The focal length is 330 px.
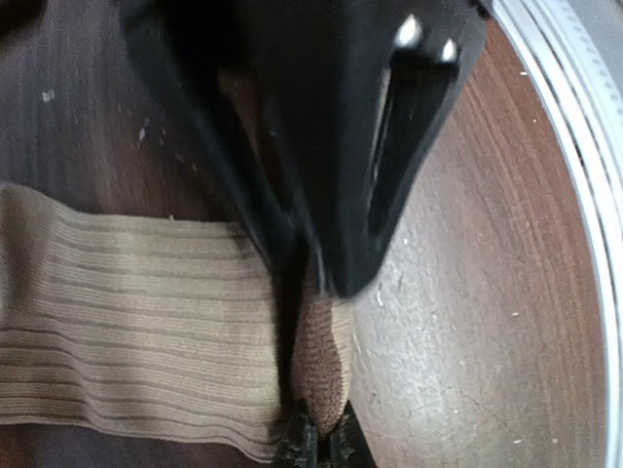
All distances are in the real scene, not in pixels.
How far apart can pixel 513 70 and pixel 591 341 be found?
16.1cm

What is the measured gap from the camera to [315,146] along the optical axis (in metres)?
0.050

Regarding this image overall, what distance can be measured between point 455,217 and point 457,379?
2.57 inches

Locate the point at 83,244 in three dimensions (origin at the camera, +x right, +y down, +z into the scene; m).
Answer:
(-0.080, 0.000, 0.092)

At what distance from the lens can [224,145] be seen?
0.241 feet

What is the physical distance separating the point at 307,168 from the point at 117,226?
7.8 centimetres

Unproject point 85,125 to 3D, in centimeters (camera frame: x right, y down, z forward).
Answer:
(-9.2, -4.6, 10.0)

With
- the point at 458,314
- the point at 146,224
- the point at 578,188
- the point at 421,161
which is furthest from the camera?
the point at 578,188

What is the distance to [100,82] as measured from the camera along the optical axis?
0.103 meters

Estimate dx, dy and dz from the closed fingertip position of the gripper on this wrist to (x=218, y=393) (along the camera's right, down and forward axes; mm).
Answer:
(-33, -6, 0)

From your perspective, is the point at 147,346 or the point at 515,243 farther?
the point at 515,243

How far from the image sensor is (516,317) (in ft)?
0.412

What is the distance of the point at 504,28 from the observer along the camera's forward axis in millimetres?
154

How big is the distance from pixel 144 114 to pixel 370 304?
4.31 inches

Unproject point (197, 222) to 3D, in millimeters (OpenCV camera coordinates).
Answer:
(-41, -7, 103)

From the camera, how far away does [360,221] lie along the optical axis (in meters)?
0.066

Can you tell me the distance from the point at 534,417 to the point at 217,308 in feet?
0.506

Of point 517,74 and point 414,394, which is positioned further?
point 517,74

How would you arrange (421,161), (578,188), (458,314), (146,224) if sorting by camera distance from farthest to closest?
(578,188) → (458,314) → (146,224) → (421,161)

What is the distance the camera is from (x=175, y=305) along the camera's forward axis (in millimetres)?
95

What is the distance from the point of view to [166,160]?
105 mm

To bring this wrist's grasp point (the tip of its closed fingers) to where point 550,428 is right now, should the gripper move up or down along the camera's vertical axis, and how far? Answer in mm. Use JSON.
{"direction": "down", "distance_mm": 44}

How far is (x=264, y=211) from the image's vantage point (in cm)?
8.8

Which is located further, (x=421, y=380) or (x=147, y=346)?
(x=421, y=380)

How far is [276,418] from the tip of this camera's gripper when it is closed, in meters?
0.015

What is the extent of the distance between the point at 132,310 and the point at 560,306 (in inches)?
7.28

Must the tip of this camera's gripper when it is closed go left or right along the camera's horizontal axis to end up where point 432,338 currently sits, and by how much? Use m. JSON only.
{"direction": "right", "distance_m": 0.042}
